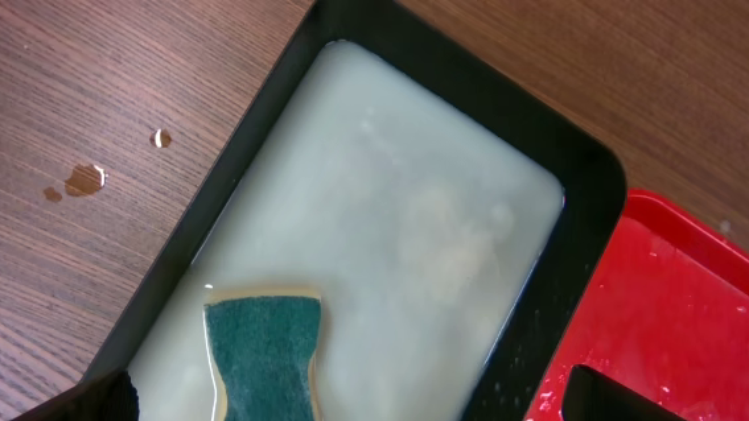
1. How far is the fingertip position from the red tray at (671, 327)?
approx. 27.0cm
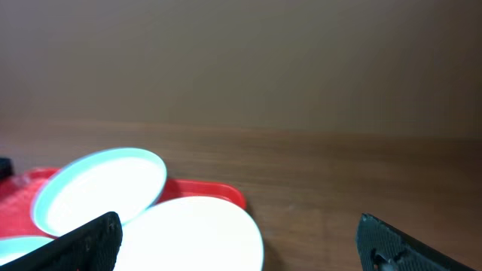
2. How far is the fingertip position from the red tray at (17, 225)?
approx. 40.2cm
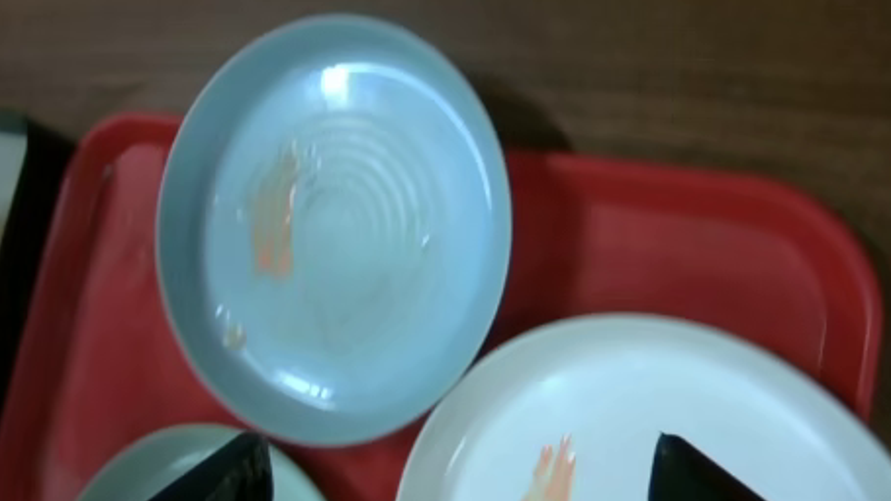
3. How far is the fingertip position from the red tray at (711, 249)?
approx. 17.6cm
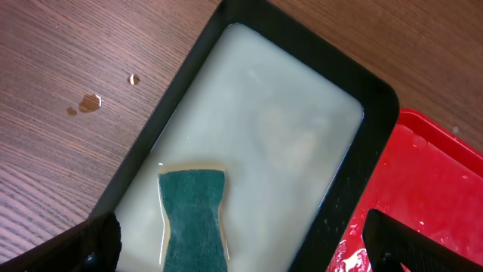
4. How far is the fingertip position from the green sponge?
approx. 10.8cm
